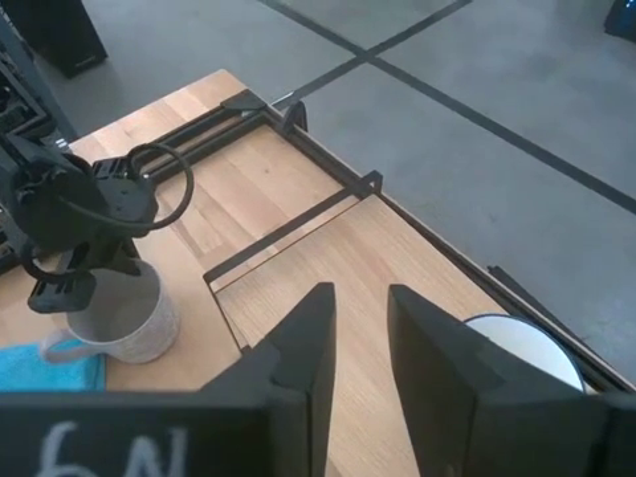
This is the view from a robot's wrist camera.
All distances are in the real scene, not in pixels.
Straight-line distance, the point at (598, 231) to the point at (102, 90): 8 ft.
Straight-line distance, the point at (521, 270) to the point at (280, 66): 5 ft.
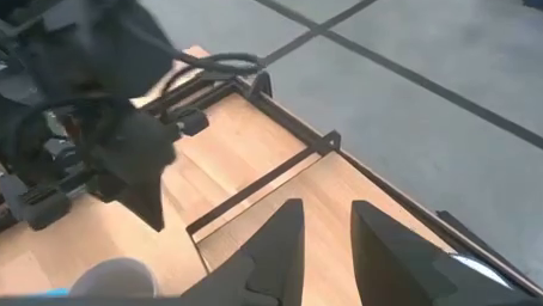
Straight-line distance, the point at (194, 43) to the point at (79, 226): 7 ft.
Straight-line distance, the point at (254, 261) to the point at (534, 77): 8 ft.
